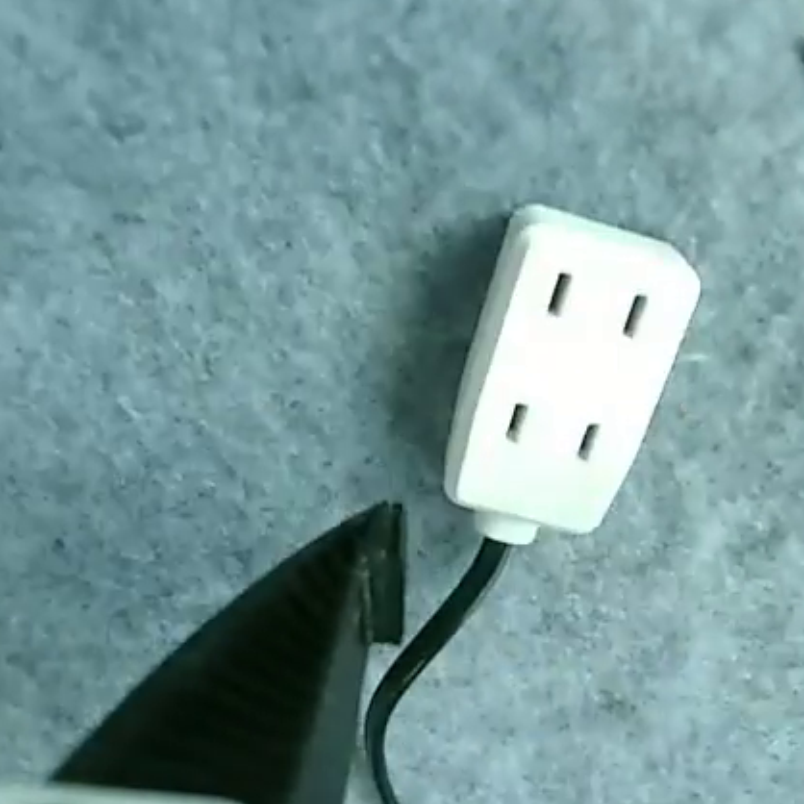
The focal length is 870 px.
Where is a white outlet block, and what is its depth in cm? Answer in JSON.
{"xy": [574, 370], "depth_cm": 13.6}
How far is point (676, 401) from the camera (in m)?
0.160
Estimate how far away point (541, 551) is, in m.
0.168
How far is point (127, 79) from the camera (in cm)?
13.2
